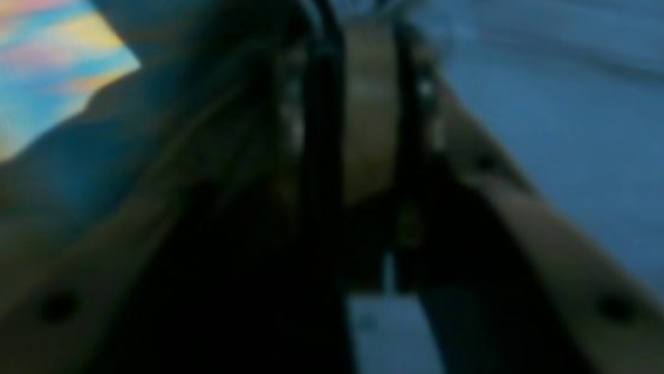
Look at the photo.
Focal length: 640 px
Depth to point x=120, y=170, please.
16.3 centimetres
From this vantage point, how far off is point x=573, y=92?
20.1 centimetres
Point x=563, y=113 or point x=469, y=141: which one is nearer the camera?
point x=469, y=141
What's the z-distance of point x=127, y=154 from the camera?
16.3 centimetres
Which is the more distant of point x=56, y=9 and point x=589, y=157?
point x=589, y=157
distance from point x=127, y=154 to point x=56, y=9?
4.1 centimetres
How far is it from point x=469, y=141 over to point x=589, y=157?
13.3 centimetres
